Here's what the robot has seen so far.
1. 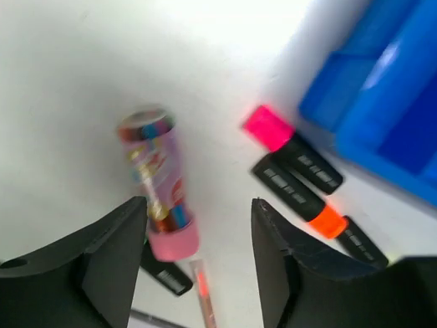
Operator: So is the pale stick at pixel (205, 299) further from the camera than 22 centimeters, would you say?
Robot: Yep.
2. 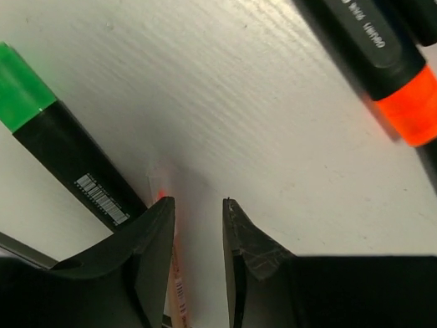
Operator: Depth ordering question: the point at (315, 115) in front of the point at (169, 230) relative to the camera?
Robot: Nope.
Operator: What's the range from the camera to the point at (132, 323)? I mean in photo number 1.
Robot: 34.3 centimeters, roughly.
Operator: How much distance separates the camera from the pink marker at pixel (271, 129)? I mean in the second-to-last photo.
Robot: Maybe 26.1 centimeters.
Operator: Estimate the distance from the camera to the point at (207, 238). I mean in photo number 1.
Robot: 31.4 centimeters, roughly.
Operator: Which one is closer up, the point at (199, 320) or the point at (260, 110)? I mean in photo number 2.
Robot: The closer one is the point at (260, 110).
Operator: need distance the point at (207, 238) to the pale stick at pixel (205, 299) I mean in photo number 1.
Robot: Approximately 7.4 centimeters.
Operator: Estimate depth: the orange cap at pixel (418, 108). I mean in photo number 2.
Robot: 15.3 centimeters or so.
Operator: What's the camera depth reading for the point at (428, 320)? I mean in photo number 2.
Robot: Roughly 3.0 centimeters.
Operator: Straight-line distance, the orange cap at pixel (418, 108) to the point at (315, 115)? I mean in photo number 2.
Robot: 4.6 centimeters or so.
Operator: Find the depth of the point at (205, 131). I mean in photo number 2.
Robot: That's 16.7 centimeters.
